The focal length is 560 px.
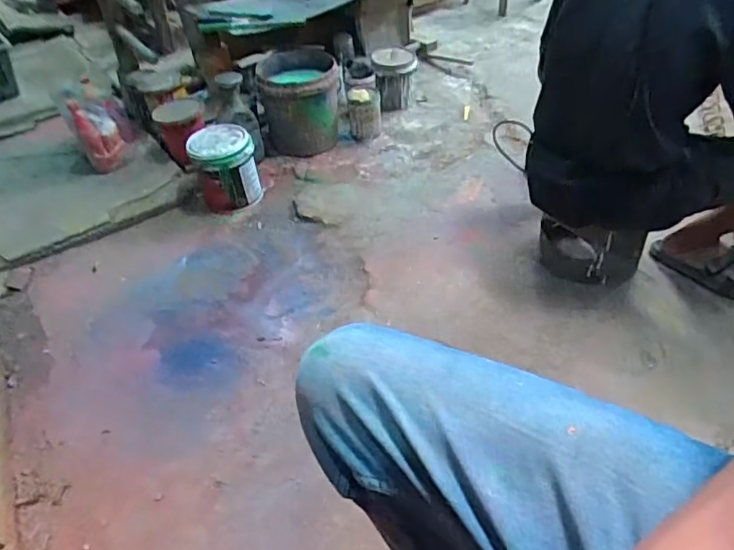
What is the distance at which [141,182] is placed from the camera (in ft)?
6.222

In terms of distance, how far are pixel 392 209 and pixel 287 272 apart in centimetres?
37.8

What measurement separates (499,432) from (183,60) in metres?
2.579

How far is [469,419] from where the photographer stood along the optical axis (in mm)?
370

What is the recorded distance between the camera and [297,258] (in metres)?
1.530

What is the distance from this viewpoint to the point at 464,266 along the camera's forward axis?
142.2 centimetres

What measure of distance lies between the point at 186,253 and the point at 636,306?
1.159 metres

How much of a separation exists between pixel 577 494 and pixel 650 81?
96.8cm

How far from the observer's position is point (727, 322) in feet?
4.062

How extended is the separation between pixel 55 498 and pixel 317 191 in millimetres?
1068

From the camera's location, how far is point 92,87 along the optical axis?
182.1 centimetres

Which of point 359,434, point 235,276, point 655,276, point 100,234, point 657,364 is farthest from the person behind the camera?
point 100,234

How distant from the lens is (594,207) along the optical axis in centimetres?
115.9

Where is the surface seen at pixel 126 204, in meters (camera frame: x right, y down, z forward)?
(-0.725, -0.212, 1.673)

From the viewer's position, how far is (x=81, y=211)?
165.2cm

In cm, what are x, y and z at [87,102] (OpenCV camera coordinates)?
(-89.7, -55.2, 178.1)

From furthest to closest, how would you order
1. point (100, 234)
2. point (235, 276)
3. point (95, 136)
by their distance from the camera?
point (95, 136)
point (100, 234)
point (235, 276)

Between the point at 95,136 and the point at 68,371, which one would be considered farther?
the point at 95,136

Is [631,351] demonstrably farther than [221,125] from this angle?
No

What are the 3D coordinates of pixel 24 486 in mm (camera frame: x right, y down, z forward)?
(-659, 406, 1069)

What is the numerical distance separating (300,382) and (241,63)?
2.553 metres

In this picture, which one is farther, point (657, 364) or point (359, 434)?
point (657, 364)

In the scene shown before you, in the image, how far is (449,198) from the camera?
1.685 metres
